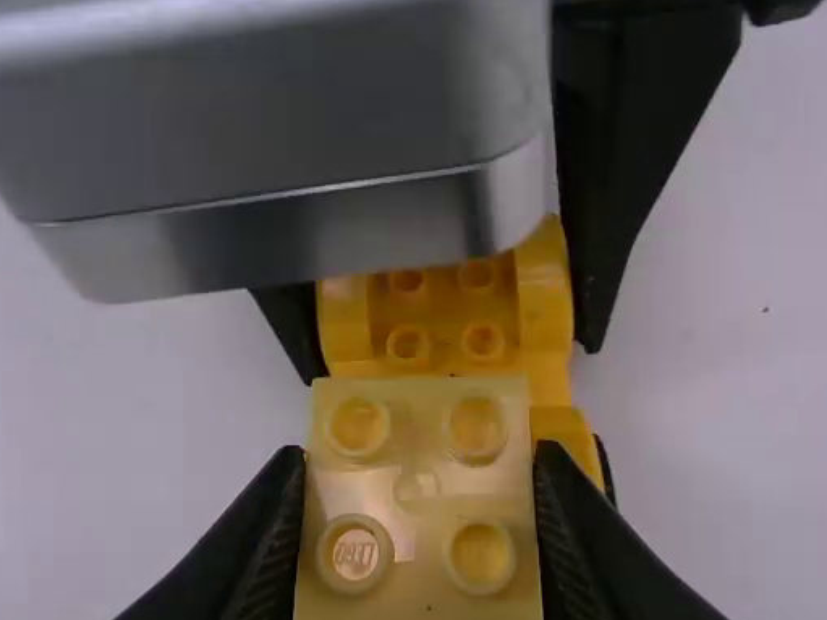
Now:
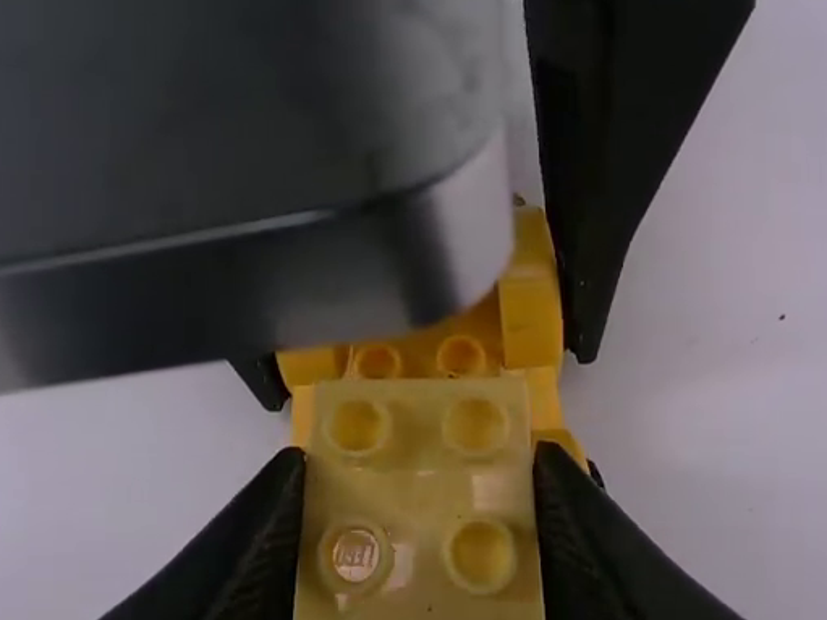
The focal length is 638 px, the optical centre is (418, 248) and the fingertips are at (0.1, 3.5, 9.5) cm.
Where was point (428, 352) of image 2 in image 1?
[454, 335]
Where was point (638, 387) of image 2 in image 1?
[639, 376]
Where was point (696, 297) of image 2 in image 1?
[689, 297]
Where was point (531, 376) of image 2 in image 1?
[536, 371]
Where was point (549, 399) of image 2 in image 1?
[560, 385]
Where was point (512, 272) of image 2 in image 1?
[531, 265]
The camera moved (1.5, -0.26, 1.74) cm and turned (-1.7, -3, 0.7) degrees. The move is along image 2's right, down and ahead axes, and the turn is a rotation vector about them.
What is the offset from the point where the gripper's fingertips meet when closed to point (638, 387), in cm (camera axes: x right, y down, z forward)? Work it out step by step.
Same point in image 1: (639, 376)
Lens distortion: small
With the camera's turn undone = (639, 376) rotated by (1.7, 3, -0.7) degrees = (677, 356)
Shift in x = 677 − 638 = 39 px
Pixels from centre = 677 − 418 = 259 px
Depth = (focal length × move right − pixels from centre × move ahead) / shift = (638 × 1.5 − 259 × 1.74) / 39 = (957 − 450.66) / 39 = 506.34 / 39 = 13.0 cm
Right of the camera = (x − centre x) × depth / focal length = (638 − 418) × 13.0 / 638 = 4.5 cm
Down from the camera = (y − centre y) × depth / focal length = (387 − 248) × 13.0 / 638 = 2.8 cm
From the fingertips = (right, down, depth) − fingertips = (4.5, 2.8, 13.0) − (0.1, 3.5, 9.5) = (4.4, -0.7, 3.5) cm
Would closing now pinch that exact spot? no
